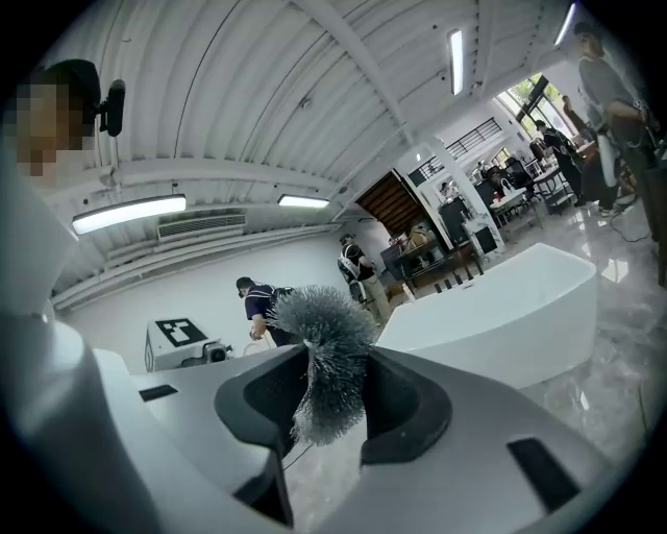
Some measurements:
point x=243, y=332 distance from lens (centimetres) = 218
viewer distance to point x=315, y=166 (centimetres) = 224
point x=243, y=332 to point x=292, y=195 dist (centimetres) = 222
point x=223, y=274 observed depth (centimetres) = 231
